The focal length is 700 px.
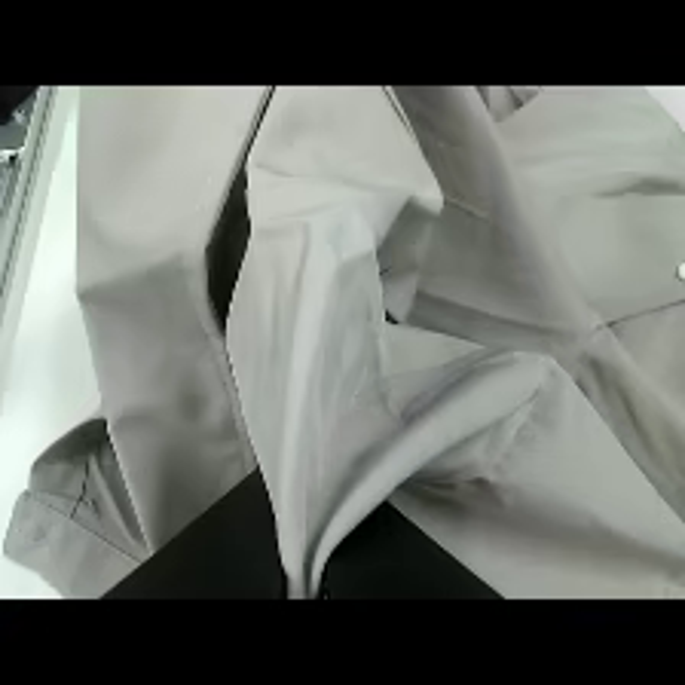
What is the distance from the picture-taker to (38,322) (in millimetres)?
459

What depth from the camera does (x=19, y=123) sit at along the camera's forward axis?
1.890ft

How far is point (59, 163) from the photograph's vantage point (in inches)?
21.84

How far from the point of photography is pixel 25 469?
396 mm

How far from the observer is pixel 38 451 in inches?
15.80

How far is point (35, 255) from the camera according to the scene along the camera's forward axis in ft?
1.63

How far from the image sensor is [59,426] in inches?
16.09

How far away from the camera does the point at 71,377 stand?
42.8cm
